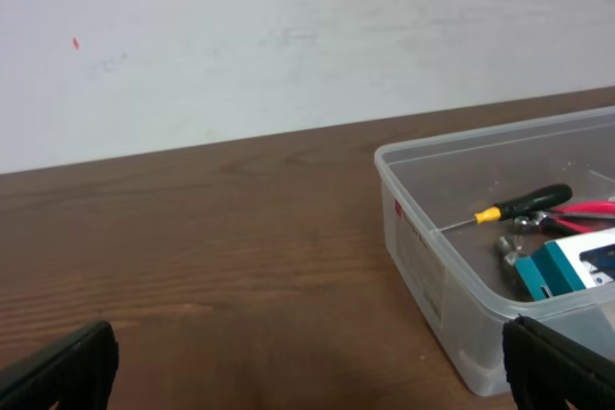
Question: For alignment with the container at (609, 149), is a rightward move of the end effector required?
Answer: yes

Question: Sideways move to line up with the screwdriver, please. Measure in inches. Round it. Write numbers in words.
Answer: right by nine inches

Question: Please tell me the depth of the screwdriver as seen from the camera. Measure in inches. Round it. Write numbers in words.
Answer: fourteen inches

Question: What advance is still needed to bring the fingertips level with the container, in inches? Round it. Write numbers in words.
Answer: twelve inches

